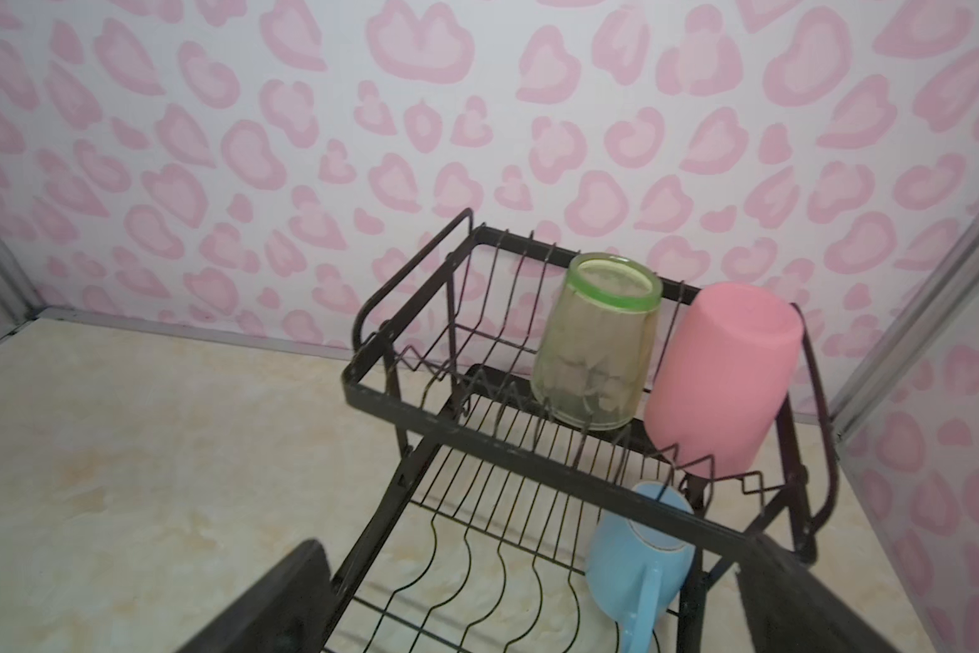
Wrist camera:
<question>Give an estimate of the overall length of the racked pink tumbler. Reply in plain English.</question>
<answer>The overall length of the racked pink tumbler works out to 11.3 centimetres.</answer>
